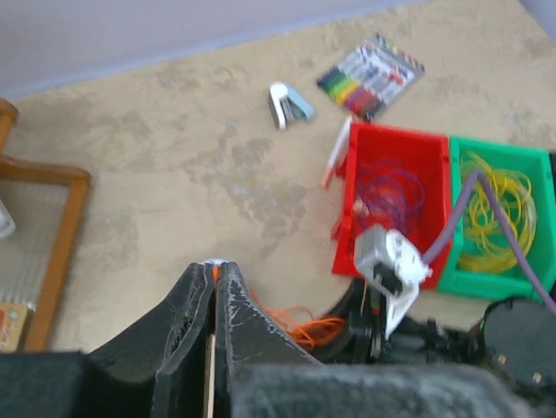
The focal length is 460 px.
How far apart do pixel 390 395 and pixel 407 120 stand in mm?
677

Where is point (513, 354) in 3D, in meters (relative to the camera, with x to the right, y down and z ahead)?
(0.155, 0.096, 0.318)

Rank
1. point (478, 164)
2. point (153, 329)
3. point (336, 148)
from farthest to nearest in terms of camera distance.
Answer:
point (336, 148)
point (478, 164)
point (153, 329)

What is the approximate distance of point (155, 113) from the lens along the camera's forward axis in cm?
63.3

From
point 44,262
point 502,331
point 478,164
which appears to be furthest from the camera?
point 478,164

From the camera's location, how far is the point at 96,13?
566mm

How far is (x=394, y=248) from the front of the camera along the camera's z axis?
0.367 meters

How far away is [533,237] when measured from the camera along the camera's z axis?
1.812ft

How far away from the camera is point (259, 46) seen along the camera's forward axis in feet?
2.301

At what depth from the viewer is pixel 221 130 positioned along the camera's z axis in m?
0.634

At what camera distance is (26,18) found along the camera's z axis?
533mm

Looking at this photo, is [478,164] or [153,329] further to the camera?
[478,164]

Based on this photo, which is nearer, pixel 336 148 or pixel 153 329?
pixel 153 329

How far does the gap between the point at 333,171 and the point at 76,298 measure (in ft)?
1.185

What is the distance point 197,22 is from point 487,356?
0.553m

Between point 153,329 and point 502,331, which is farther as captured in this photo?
point 502,331

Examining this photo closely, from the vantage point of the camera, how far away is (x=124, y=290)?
532 millimetres

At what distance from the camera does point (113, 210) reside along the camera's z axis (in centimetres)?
57.0

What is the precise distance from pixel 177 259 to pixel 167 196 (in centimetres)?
8.6

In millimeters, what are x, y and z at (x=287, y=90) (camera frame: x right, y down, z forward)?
(12, -165, 639)

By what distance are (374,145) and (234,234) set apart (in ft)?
0.681

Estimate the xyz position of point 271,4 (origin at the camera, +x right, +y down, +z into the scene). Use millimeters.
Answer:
(-11, -302, 671)

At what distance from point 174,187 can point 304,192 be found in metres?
0.171
